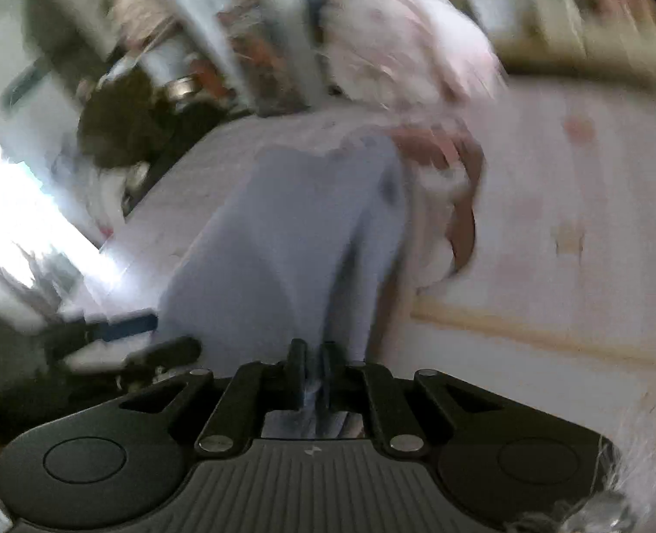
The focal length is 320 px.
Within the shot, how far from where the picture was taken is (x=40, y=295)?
6.470 ft

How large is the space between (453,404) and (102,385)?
160 millimetres

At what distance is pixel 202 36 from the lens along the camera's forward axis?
0.460m

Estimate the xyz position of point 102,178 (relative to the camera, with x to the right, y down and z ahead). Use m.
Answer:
(-0.605, -0.243, 0.696)

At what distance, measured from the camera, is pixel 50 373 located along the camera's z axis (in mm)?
124

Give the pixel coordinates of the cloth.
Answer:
(287, 243)

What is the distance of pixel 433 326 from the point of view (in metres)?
0.175

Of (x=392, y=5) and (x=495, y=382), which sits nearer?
(x=495, y=382)

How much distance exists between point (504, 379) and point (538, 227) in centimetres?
10.4

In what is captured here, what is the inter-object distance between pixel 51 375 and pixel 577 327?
11.32 inches

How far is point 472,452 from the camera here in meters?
0.050

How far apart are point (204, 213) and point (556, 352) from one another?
411 millimetres

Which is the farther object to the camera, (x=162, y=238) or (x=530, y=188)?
(x=162, y=238)

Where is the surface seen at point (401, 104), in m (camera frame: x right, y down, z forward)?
(0.089, -0.191, 0.340)

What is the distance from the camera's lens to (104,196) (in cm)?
68.6

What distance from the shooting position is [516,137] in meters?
0.237

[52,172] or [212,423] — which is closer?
[212,423]

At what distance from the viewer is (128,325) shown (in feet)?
0.670
